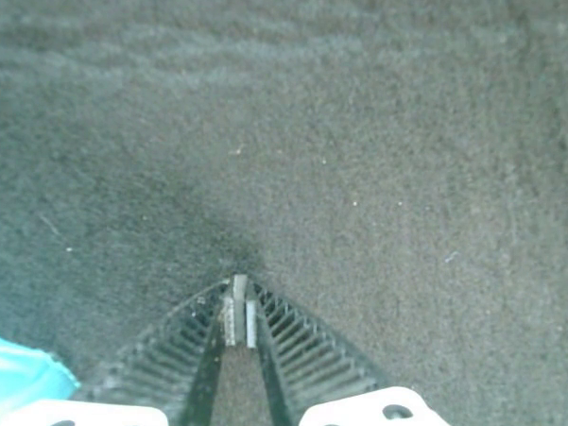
Question: Kindly provide the distance between the bare black cloth seen at 364,161 and the surface at 358,8.
Answer: 51 mm

Question: Tell me the distance from the camera to the bare black cloth seen at 364,161.
Answer: 154 mm

Question: I want to know how far the surface at 557,80 is from the camera.
Answer: 148 mm

Question: Quick one: depth of the surface at 35,96?
Answer: 156 mm

Question: what depth is the surface at 18,129 at
Answer: 157 mm

